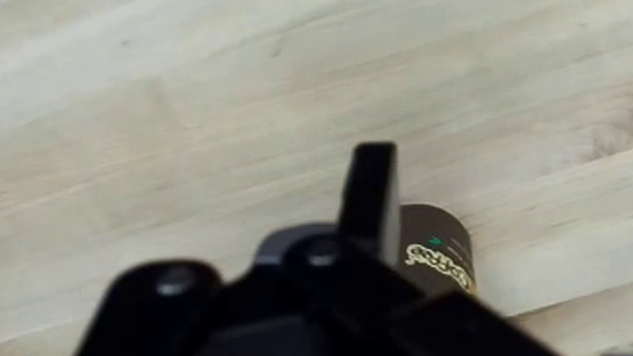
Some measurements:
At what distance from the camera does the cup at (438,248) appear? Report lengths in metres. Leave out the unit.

0.434

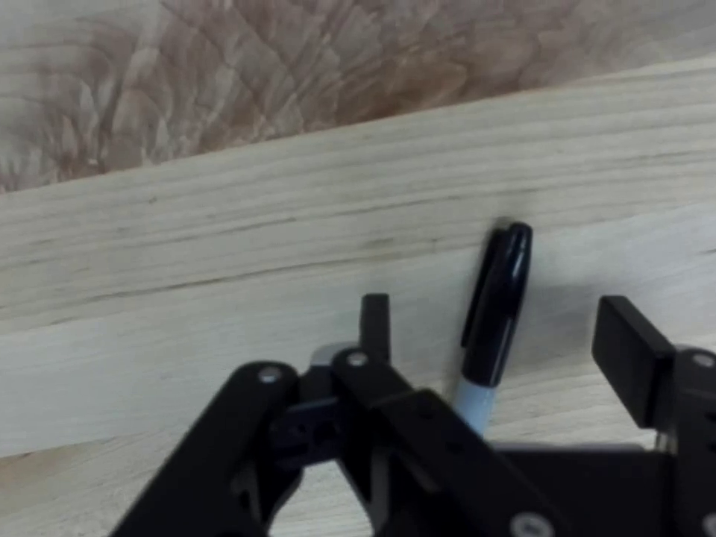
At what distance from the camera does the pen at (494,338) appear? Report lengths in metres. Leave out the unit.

0.165

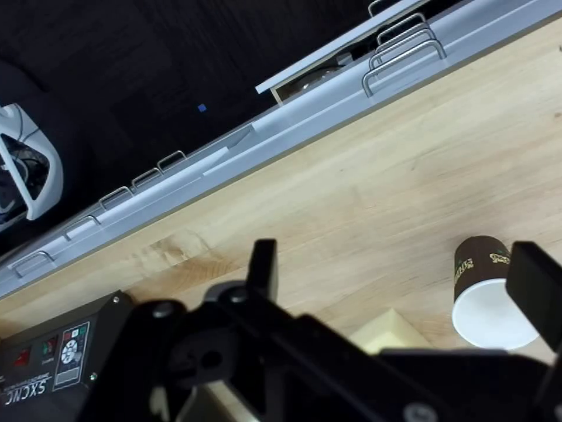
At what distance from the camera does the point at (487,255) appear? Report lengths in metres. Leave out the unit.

0.440

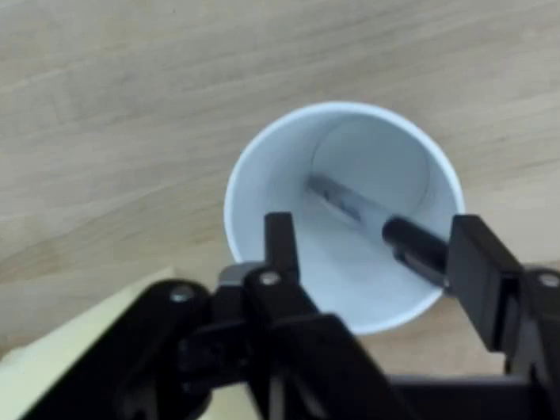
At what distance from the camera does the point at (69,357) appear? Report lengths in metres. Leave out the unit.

0.318

